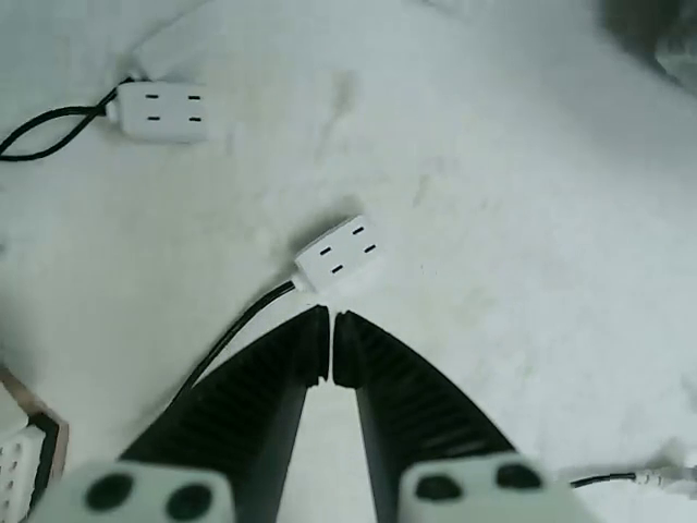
**The white outlet socket located at [340, 258]: how long (centimetres)?**
4.8 cm.

**I'm about to grab the white outlet socket located at [340, 258]. How wide is it (centimetres)?**
2.7 cm.

**How far away does the table located at [523, 218] sit from the point where this was shot (centimetres)?**
29.3 cm.

